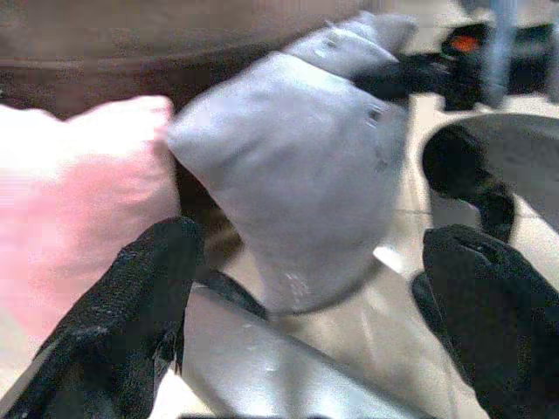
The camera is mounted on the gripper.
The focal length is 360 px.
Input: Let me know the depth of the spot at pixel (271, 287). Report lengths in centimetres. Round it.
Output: Approximately 55 cm.
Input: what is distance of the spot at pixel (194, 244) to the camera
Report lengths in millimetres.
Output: Maybe 93 mm.
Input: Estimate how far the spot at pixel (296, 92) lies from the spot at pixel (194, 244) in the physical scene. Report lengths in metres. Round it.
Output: It's about 0.26 m.
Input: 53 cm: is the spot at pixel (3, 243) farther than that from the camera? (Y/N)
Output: N
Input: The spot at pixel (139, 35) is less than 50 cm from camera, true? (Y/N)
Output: Y
